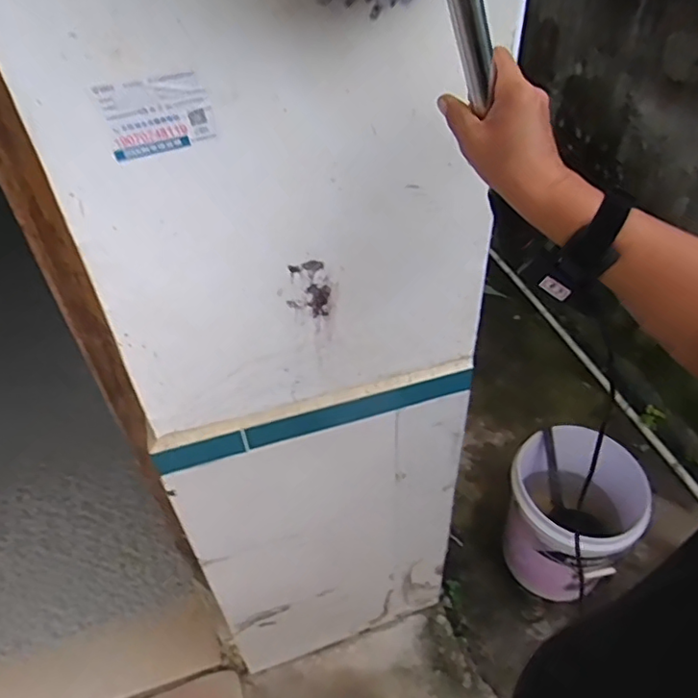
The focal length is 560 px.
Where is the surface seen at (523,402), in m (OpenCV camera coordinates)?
(0.650, 0.194, 2.068)

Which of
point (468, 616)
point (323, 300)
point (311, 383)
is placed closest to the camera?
point (323, 300)

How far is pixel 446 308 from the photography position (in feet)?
2.40

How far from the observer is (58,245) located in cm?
58.9

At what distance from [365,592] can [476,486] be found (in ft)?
2.38

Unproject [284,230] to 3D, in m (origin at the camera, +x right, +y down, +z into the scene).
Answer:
(-0.066, -0.123, 0.577)

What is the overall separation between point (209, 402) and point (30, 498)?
1159 millimetres

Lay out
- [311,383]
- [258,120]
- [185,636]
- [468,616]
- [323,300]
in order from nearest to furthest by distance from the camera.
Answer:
[258,120] → [323,300] → [311,383] → [185,636] → [468,616]

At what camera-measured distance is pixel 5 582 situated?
4.830 ft

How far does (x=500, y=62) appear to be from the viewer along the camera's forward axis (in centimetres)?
41.6

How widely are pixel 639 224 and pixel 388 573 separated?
38.19 inches

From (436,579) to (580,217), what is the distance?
104.9cm

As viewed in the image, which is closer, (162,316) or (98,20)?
(98,20)

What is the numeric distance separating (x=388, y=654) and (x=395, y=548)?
0.34 meters

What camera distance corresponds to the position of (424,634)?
131.8 cm

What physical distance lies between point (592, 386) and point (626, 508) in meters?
0.65

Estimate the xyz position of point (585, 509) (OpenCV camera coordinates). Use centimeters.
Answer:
(65.2, 43.6, 153.8)

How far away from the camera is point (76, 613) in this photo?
1419 mm

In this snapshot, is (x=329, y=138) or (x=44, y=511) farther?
(x=44, y=511)

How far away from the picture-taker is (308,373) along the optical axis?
28.66 inches

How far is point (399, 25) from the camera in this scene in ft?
1.47

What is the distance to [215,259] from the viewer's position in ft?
1.91

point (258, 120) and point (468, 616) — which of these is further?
point (468, 616)
